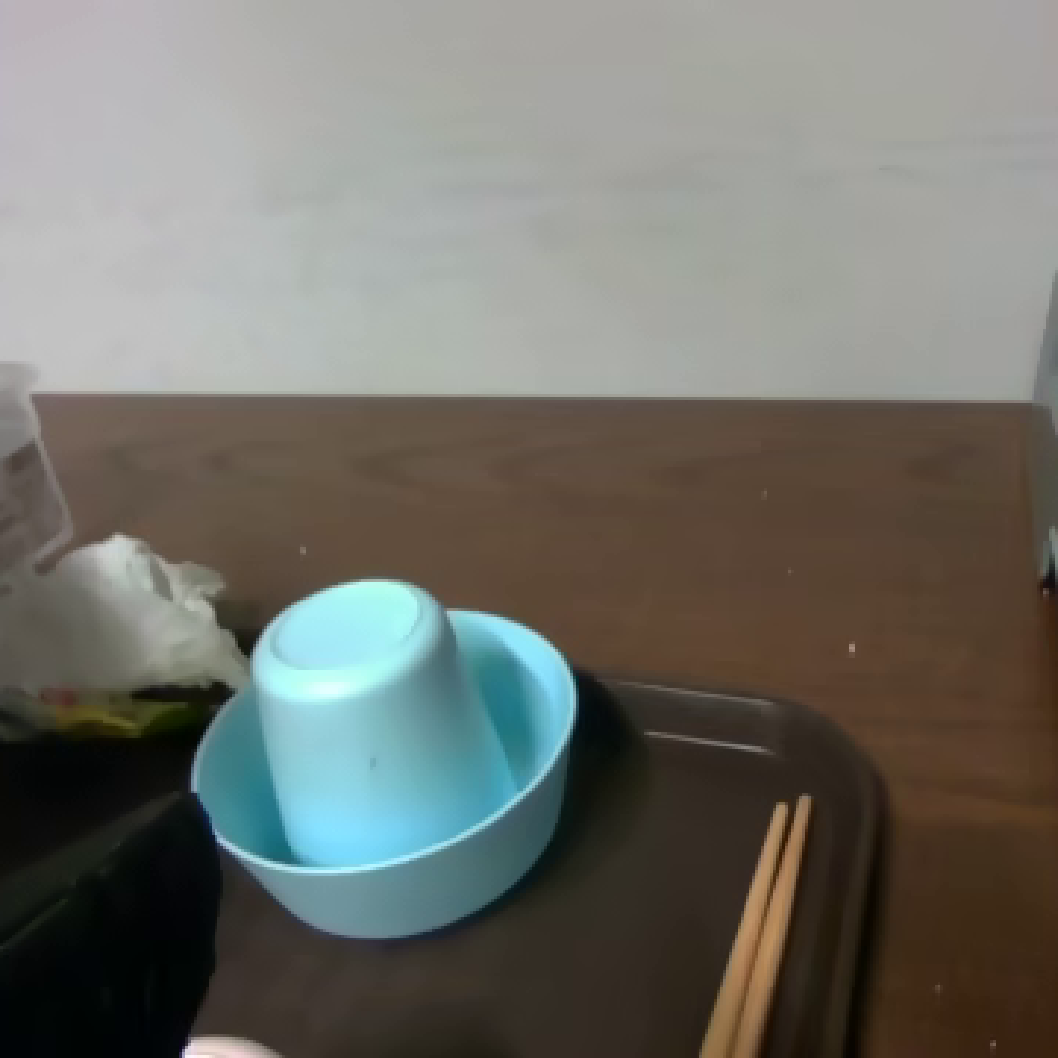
So how far away from us is the pale blue-white cup in this picture? (Unit: centimetres)

Somewhere near 26.6 cm.

Does the pale blue-white cup fit in 14 cm of space side to side?

Yes

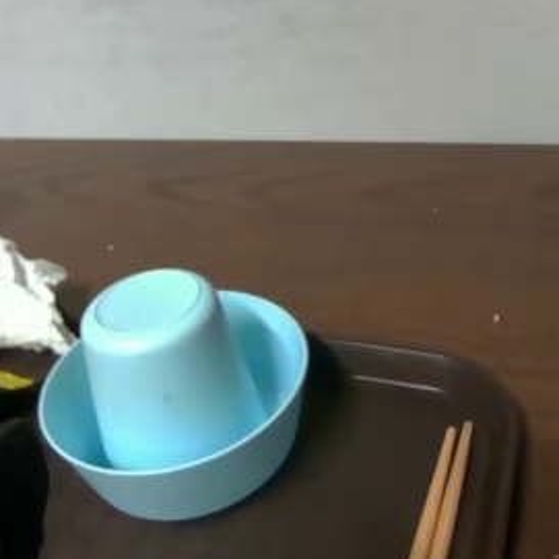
So how far away from us is the pale blue-white cup in this picture? (Unit: centimetres)

Somewhere near 26.7 cm.

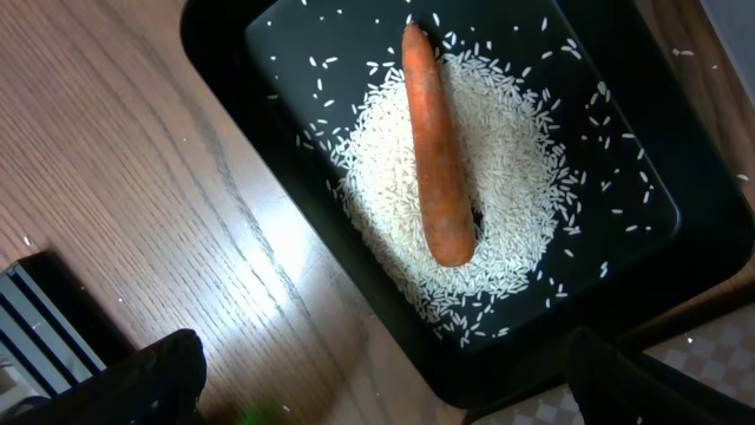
So how far away from us is the carrot in this picture? (Unit: centimetres)

Somewhere near 20.6 cm.

